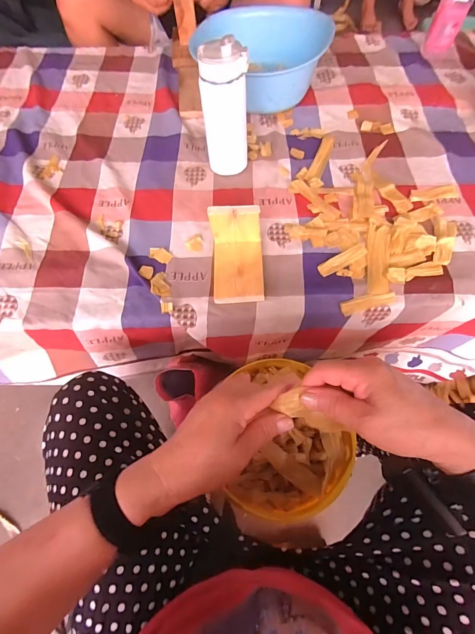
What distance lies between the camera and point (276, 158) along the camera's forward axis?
64.7cm

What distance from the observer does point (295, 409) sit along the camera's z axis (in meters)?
0.287

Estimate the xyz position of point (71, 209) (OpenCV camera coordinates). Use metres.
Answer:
(-0.295, -0.190, 0.591)

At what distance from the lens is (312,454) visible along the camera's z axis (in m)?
0.561

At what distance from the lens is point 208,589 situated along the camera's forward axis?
1.092ft

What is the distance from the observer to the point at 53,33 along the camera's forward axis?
1.262 m

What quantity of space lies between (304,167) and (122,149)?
367 mm

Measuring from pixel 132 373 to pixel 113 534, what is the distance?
1.039 ft

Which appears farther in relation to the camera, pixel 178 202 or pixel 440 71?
pixel 440 71

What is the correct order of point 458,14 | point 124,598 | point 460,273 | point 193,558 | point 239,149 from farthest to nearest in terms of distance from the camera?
point 458,14, point 239,149, point 460,273, point 193,558, point 124,598

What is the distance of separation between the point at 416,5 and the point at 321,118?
4.693 feet

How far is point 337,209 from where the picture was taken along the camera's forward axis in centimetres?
57.0

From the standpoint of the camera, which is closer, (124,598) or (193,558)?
(124,598)

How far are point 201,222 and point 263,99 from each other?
28.6 centimetres

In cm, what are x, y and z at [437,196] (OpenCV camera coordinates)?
(35.2, -21.1, 58.6)

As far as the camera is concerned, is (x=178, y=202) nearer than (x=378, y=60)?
Yes

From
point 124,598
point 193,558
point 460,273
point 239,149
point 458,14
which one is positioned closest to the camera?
point 124,598

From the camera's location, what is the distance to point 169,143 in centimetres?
67.8

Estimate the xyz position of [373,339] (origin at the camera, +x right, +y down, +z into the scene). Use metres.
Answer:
(0.252, 0.041, 0.619)

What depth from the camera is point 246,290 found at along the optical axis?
49.7 centimetres

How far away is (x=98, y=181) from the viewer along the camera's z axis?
25.33 inches

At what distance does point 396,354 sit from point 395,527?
446 mm

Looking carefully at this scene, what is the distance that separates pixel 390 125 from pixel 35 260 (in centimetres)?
71.1
